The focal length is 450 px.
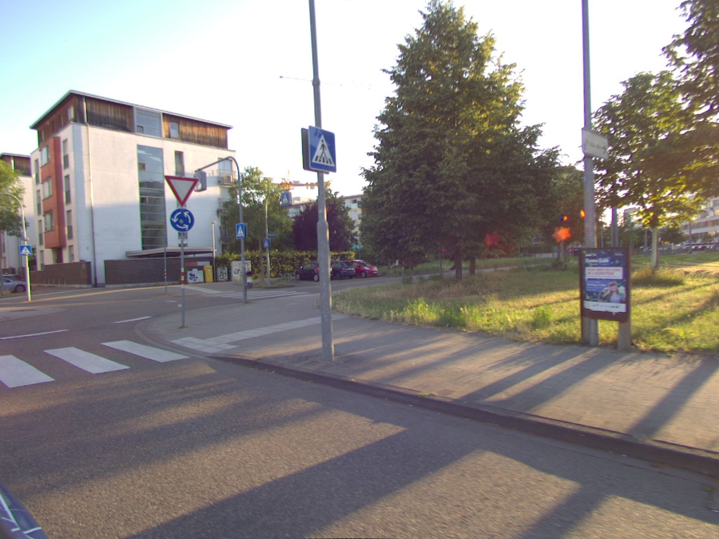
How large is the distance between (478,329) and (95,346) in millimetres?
7822

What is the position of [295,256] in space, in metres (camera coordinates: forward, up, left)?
(40.16, 1.17, 5.78)

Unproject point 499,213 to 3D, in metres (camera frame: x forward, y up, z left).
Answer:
(16.70, 2.03, -5.20)

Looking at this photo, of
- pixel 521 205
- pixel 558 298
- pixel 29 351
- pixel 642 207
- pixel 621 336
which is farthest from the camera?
pixel 642 207

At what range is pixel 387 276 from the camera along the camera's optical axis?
3859 cm

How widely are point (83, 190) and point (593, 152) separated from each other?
3810 centimetres

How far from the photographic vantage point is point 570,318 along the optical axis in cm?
942

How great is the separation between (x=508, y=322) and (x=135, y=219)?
120ft

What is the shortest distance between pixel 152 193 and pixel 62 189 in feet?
22.3

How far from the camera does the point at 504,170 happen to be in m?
15.1

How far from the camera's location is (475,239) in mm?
16732

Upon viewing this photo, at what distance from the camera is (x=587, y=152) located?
622 centimetres

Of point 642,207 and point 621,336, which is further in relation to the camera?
point 642,207

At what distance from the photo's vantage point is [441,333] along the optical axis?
8.58m

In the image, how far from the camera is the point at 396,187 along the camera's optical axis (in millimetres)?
14596

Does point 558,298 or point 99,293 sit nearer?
point 558,298

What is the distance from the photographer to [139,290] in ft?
98.8

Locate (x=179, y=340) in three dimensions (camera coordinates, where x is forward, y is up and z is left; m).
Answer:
(9.83, -1.52, 3.98)

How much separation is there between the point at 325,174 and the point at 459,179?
861 cm

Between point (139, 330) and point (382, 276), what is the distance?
92.9 ft

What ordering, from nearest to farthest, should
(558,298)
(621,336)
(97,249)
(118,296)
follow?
(621,336), (558,298), (118,296), (97,249)

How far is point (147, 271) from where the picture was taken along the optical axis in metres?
31.6

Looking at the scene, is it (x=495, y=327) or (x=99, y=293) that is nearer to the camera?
(x=495, y=327)
